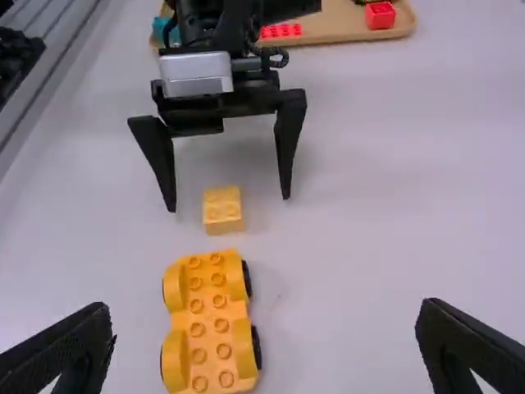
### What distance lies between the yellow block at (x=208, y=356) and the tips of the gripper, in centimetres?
12.5 cm

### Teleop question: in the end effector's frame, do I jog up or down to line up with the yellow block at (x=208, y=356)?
down

